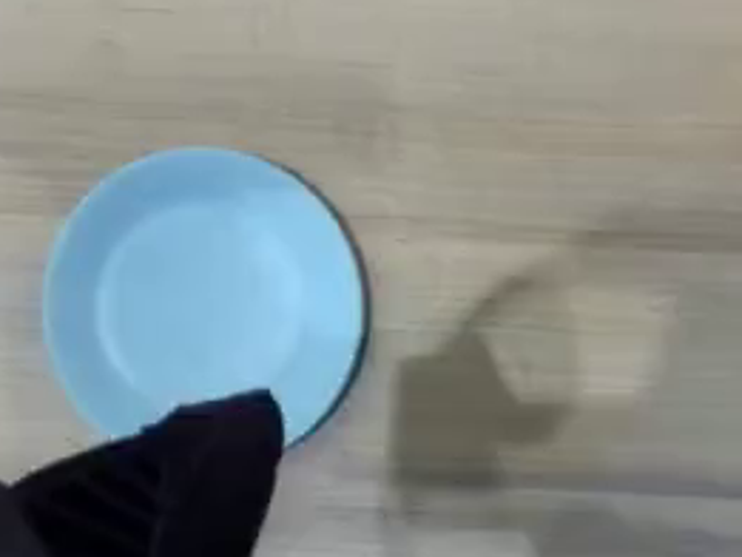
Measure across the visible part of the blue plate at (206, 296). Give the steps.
True span ≈ 11.6 cm
Edge pixels: (44, 287), (368, 302)
Span in pixels = sqrt((368 - 44)^2 + (302 - 287)^2) = 324 px
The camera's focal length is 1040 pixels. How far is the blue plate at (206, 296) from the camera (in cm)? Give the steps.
Depth = focal length * true span / span in pixels = 1040 * 11.6 / 324 = 37.2 cm
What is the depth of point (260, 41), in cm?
37.2
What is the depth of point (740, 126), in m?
0.368
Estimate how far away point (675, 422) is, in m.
0.374
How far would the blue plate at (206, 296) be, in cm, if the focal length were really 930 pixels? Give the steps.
Depth = focal length * true span / span in pixels = 930 * 11.6 / 324 = 33.3 cm
